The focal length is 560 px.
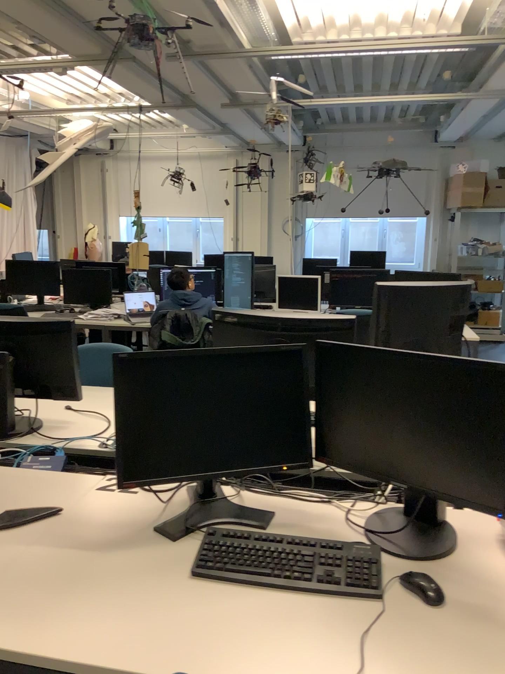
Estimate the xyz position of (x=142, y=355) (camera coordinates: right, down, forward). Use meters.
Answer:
(-0.30, 0.07, 1.52)

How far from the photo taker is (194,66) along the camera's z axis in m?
4.33

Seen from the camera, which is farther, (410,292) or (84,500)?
(410,292)

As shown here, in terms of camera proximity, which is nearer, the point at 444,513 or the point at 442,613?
the point at 442,613

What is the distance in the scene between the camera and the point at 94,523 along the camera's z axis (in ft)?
5.14

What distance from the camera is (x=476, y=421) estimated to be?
1315mm

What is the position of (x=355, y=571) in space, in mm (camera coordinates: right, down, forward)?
(243, 566, 1309)

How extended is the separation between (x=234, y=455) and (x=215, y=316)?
2.53 ft

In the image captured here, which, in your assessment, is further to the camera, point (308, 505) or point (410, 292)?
point (410, 292)

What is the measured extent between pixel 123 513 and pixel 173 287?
3272 mm

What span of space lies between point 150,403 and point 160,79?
12.9 ft

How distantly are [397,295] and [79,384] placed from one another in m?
1.71

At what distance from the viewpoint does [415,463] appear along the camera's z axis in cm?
144

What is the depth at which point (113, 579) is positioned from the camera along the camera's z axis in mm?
1322

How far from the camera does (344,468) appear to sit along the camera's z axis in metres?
1.61

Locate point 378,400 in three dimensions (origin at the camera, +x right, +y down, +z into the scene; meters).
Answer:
(0.34, 0.19, 1.50)

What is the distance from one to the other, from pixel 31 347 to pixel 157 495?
3.07 feet

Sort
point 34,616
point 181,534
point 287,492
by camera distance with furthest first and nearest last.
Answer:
1. point 287,492
2. point 181,534
3. point 34,616

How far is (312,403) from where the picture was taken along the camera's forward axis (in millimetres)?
1654

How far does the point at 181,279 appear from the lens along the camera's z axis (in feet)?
15.6

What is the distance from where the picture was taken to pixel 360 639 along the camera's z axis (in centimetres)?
114

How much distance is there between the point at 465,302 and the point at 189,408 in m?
1.17

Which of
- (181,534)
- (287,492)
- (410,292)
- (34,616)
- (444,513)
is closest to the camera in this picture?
(34,616)
